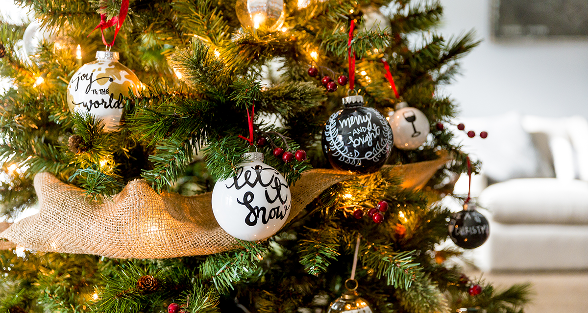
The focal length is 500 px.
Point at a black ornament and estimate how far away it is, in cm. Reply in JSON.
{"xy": [356, 138], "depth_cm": 55.3}
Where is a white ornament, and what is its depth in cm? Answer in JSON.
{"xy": [252, 200], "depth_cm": 48.7}
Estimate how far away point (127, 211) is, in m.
0.526
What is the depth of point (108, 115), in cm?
55.2
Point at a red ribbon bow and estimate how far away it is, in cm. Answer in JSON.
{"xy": [250, 126], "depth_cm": 52.2}
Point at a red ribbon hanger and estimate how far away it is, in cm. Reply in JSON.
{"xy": [350, 58], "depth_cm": 58.4}
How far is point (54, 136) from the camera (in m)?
0.645
